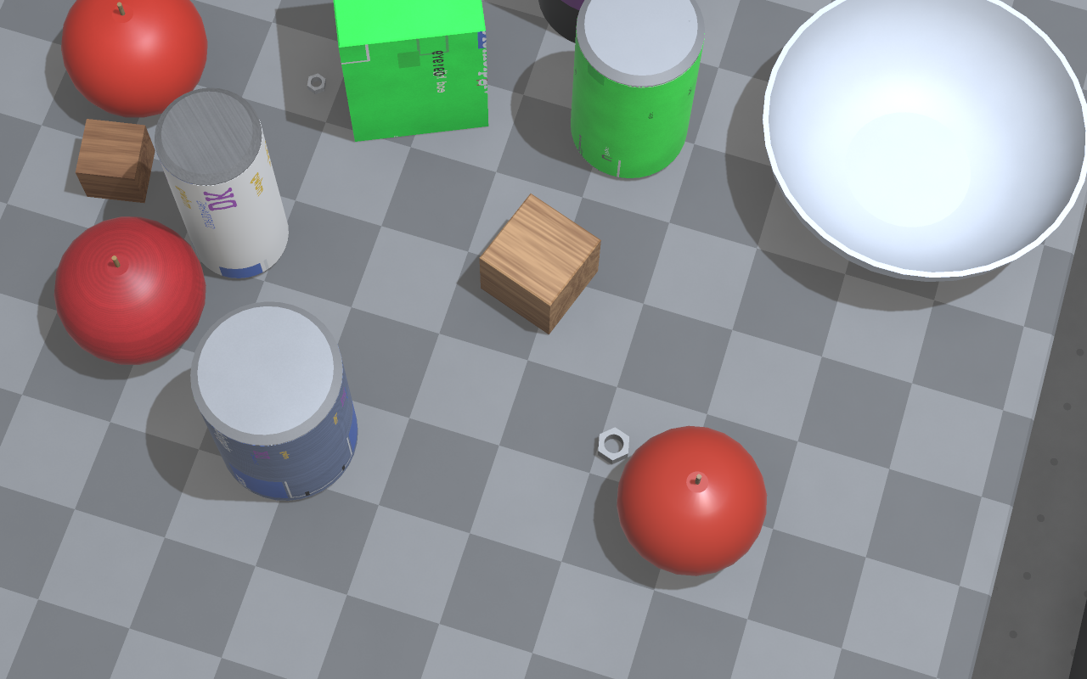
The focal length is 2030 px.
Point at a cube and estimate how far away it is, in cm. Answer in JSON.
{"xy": [115, 160], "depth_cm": 110.5}
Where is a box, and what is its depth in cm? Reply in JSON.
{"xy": [413, 65], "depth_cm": 106.9}
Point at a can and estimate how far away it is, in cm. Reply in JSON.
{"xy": [276, 400], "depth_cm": 97.9}
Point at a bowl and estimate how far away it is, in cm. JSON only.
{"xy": [926, 134], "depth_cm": 114.8}
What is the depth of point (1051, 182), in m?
1.107
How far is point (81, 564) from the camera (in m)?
1.062
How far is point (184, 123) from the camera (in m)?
1.001
